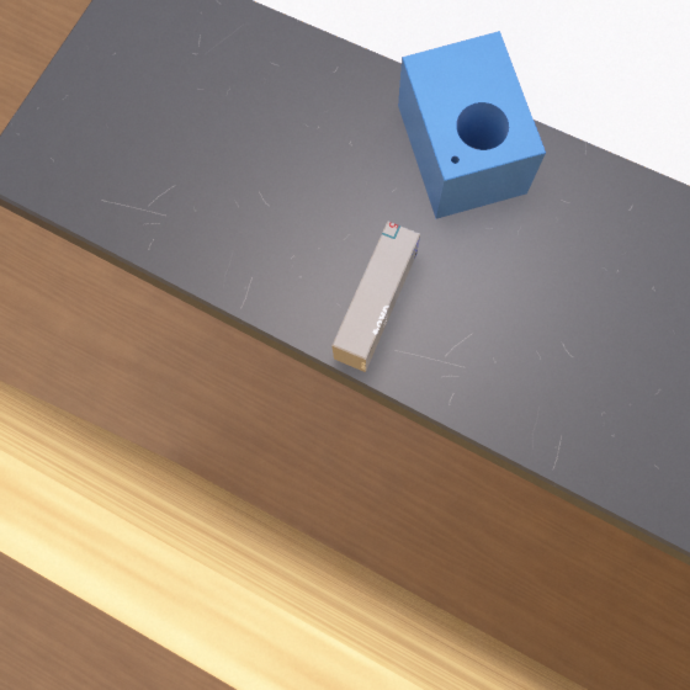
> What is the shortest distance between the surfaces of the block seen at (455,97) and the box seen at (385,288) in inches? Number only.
1.0
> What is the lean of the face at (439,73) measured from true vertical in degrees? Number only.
90
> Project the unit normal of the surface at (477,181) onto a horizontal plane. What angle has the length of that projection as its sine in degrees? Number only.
90
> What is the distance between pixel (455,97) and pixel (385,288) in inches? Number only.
4.4
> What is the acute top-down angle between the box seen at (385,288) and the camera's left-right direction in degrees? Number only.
67
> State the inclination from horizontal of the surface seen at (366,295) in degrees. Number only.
0
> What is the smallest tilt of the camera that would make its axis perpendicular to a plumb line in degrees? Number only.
76
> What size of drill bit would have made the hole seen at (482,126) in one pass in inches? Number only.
1.1
